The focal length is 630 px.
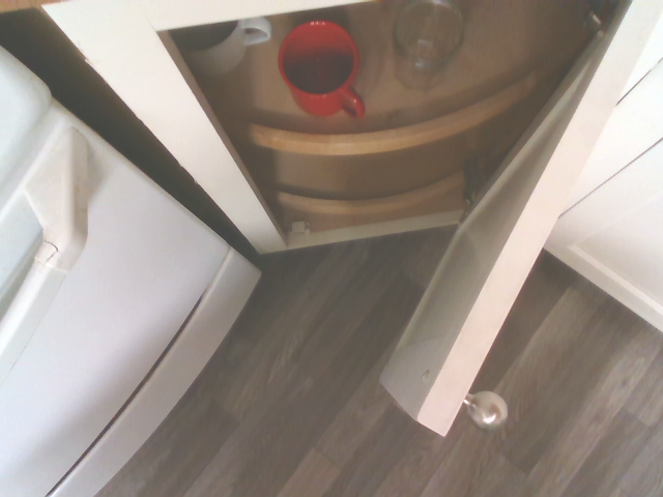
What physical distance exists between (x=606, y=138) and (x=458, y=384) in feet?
1.499

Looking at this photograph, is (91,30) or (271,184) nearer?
(91,30)

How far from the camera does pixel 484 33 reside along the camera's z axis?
76.9 centimetres

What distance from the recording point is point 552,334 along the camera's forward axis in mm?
1137

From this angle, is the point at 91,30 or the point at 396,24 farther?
the point at 396,24

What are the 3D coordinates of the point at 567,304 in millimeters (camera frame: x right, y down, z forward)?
(424, 112, 1146)

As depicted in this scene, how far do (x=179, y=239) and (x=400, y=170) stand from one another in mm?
461

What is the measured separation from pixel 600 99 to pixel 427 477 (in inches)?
34.54

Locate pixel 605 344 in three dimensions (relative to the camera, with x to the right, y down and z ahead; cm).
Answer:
(48.6, 18.0, 113.1)

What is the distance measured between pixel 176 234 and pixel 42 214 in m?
0.234

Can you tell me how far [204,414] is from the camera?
1134 mm

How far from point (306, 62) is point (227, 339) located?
1.914ft

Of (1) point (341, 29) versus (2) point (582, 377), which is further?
(2) point (582, 377)

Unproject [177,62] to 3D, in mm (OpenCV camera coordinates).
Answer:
(-108, -126, 440)

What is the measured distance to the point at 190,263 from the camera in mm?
766

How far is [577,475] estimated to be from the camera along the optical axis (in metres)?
1.092

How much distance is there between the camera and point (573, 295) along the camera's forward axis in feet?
3.769

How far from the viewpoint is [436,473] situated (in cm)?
110.2

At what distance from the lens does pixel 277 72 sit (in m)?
0.760

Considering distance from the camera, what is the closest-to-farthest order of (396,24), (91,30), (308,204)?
(91,30) < (396,24) < (308,204)

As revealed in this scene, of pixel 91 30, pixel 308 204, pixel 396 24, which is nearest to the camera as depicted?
pixel 91 30

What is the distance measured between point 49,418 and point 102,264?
7.41 inches

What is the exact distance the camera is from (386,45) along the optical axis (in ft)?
2.524
